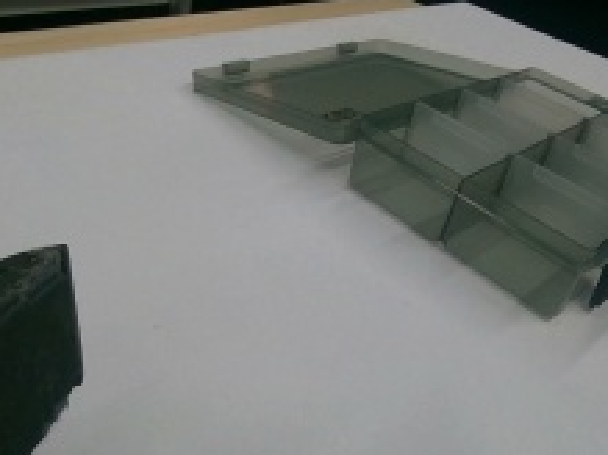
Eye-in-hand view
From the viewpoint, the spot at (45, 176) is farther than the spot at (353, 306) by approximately four centimetres.
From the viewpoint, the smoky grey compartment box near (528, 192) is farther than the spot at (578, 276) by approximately six centimetres.
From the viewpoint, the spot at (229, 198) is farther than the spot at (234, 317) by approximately seven centimetres.
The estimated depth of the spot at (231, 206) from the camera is thirty centimetres.
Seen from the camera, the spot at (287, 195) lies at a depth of thirty-one centimetres.
